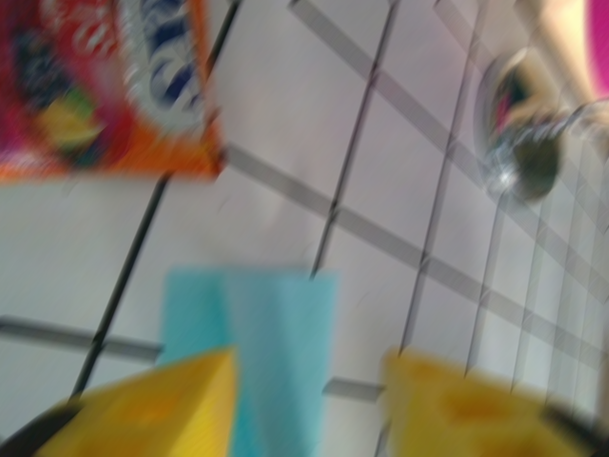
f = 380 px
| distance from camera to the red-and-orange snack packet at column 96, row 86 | 126 millimetres |
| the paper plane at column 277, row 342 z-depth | 207 millimetres |
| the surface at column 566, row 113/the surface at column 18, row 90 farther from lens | the surface at column 566, row 113 |
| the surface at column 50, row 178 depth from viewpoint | 143 millimetres |
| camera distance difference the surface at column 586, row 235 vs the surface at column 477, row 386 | 446 millimetres |
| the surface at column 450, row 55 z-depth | 308 millimetres |
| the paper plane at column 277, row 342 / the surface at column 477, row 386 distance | 146 millimetres |
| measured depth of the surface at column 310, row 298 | 221 millimetres |
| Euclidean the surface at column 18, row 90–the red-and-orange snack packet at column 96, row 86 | 22 millimetres |
